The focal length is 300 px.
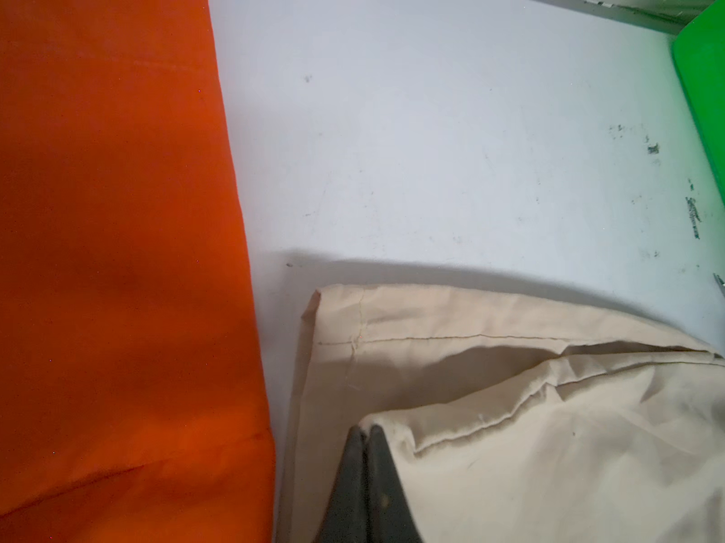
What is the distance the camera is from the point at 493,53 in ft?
0.791

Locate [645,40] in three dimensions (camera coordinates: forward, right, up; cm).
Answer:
(35.6, 33.7, 25.8)

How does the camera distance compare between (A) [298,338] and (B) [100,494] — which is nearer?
(B) [100,494]

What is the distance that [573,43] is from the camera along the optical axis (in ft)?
0.956

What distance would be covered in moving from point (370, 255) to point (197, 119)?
100 mm

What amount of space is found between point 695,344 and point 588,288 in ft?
0.389

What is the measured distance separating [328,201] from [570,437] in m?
0.198

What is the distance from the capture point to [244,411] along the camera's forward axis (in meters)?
0.127

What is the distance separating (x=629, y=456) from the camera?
20.4 centimetres

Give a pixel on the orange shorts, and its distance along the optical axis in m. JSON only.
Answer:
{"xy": [71, 235], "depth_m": 0.102}

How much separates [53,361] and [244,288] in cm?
6.3

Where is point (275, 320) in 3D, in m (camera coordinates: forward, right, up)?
(0.148, -0.042, -0.022)

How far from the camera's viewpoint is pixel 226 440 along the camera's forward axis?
12.3 cm

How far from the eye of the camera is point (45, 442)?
0.100 meters

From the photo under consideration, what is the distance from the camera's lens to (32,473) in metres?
0.099

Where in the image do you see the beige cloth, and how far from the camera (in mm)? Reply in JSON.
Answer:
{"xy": [590, 447], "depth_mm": 193}

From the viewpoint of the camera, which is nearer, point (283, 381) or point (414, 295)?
point (283, 381)

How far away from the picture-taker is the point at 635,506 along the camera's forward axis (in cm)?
19.9

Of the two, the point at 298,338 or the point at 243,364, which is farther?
the point at 298,338
